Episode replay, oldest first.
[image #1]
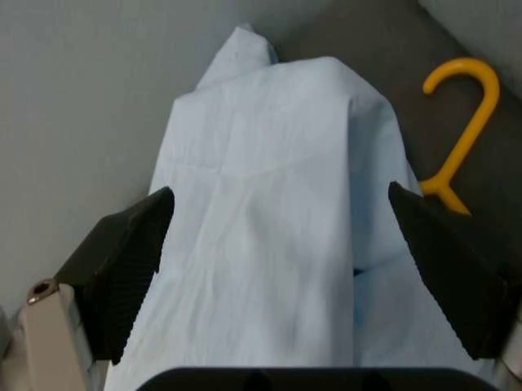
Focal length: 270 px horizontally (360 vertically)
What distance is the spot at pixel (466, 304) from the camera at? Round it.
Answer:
Around 0.08 m.
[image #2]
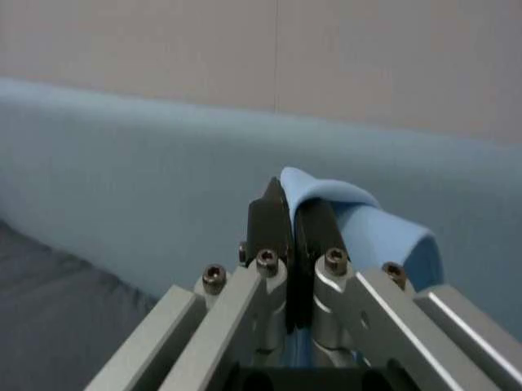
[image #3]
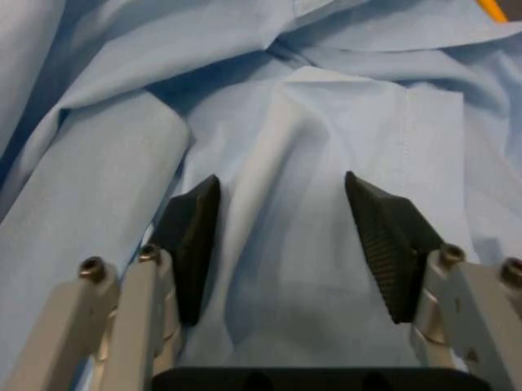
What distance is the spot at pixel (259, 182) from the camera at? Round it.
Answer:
Around 0.15 m.
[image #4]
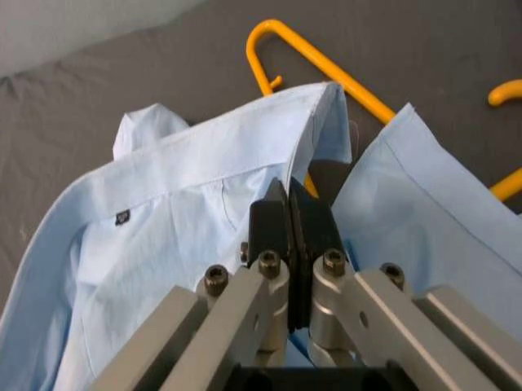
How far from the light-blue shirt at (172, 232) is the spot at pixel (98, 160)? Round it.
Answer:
Around 0.22 m.
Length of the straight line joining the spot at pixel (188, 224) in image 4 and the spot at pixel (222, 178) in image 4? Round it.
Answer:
Around 0.05 m.
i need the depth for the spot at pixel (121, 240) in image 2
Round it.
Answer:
Around 0.72 m.
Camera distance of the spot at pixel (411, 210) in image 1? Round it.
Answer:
Around 0.11 m.
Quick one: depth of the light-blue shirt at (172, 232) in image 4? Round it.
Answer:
Around 0.23 m.
